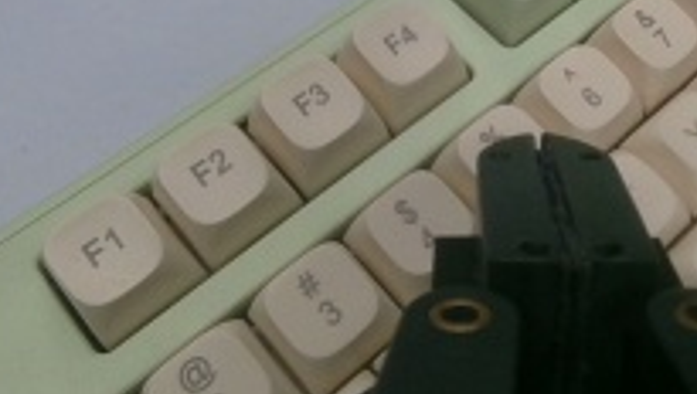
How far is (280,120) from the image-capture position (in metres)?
0.122

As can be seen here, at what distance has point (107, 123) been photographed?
0.172 meters

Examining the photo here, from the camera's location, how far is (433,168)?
0.121 meters

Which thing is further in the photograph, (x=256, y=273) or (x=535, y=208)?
(x=256, y=273)

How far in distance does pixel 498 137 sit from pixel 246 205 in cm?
4.2

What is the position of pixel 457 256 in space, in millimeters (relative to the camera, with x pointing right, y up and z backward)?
(13, -7, -85)

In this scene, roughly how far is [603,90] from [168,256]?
0.076m

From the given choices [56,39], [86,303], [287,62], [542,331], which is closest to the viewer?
[542,331]

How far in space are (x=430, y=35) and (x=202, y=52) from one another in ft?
0.228

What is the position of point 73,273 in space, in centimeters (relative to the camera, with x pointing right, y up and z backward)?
(-3.9, -1.1, -11.4)

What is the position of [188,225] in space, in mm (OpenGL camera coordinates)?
(-24, -4, -118)

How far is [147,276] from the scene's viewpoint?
0.115 m

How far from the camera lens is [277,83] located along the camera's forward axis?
0.408 ft

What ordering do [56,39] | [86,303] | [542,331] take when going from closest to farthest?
[542,331]
[86,303]
[56,39]

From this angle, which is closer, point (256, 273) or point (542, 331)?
point (542, 331)

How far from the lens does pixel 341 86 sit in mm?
124

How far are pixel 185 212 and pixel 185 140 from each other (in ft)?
0.041

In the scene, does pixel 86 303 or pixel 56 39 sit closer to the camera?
pixel 86 303

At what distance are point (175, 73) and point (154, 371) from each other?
8.2 centimetres

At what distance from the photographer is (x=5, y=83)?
0.181 meters

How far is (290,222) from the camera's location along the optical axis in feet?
0.405

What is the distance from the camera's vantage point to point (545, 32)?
0.446ft

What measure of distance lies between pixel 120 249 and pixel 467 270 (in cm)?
5.7
